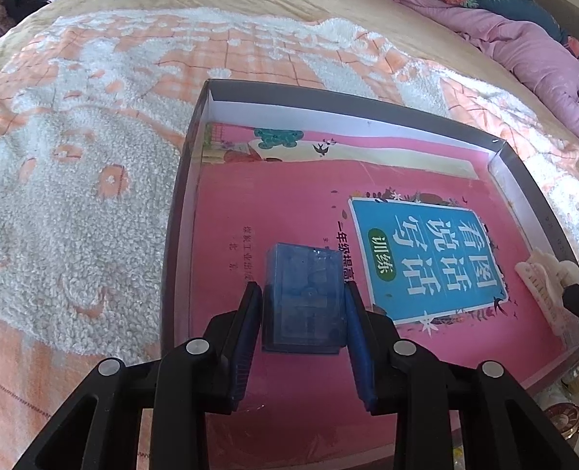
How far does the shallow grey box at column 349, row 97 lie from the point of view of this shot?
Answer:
Close to 20.7 cm.
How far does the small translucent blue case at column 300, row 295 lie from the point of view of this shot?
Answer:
Close to 10.9 cm.
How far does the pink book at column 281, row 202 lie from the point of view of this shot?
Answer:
Close to 17.9 cm.
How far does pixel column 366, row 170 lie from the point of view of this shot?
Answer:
Close to 21.1 cm.
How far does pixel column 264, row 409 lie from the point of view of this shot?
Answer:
Close to 11.6 cm.
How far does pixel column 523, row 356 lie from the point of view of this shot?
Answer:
Close to 15.2 cm.
